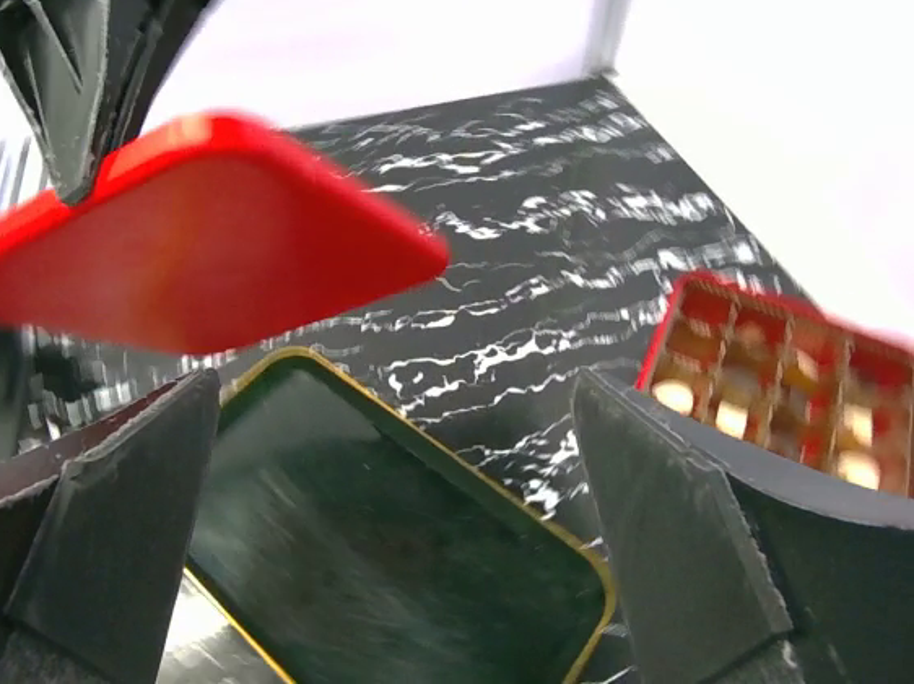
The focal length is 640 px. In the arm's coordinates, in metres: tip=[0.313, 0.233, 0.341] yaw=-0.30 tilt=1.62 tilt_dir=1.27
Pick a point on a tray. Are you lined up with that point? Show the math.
Tray: pixel (394, 556)
Going straight down, the gripper lands: below the image
Error right in the image ≈ -0.009 m
Error up in the image ≈ 0.083 m
Image right, in the arm's axes = (cos(yaw), sin(yaw)) = (cos(-0.30), sin(-0.30)) = (0.955, -0.296)
Image up, in the arm's axes = (-sin(yaw), cos(yaw)) = (0.296, 0.955)
Move = error right × image right + error up × image up = -0.009 × (0.955, -0.296) + 0.083 × (0.296, 0.955) = (0.016, 0.082) m
Target = tip + move = (0.313, 0.233) + (0.016, 0.082) = (0.329, 0.315) m
Distance to move = √(0.016² + 0.082²) = 0.084 m
Lined up (within 0.02 m)? 0.084 ≥ 0.02, so no
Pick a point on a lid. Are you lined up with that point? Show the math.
Lid: pixel (184, 252)
Going straight down, the gripper lands: below the image
Error right in the image ≈ -0.087 m
Error up in the image ≈ 0.104 m
Image right, in the arm's axes = (cos(yaw), sin(yaw)) = (cos(-0.30), sin(-0.30)) = (0.955, -0.296)
Image up, in the arm's axes = (-sin(yaw), cos(yaw)) = (0.296, 0.955)
Move = error right × image right + error up × image up = -0.087 × (0.955, -0.296) + 0.104 × (0.296, 0.955) = (-0.052, 0.125) m
Target = tip + move = (0.313, 0.233) + (-0.052, 0.125) = (0.261, 0.358) m
Distance to move = √((-0.052)² + 0.125²) = 0.135 m
Lined up (within 0.02 m)? 0.135 ≥ 0.02, so no
